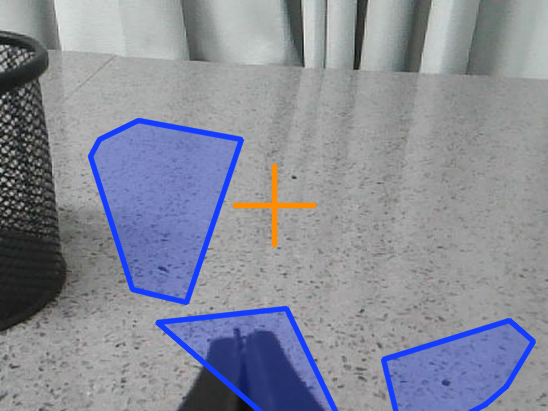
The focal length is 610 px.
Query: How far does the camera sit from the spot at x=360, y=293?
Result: Approx. 262 mm.
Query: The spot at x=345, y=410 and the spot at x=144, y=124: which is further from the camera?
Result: The spot at x=144, y=124.
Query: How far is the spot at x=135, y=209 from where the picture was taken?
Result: Approx. 317 mm.
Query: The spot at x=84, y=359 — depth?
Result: Approx. 216 mm.
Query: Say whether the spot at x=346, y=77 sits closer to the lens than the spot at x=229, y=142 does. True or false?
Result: False.
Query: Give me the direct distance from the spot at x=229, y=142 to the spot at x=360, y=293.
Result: Approx. 178 mm.
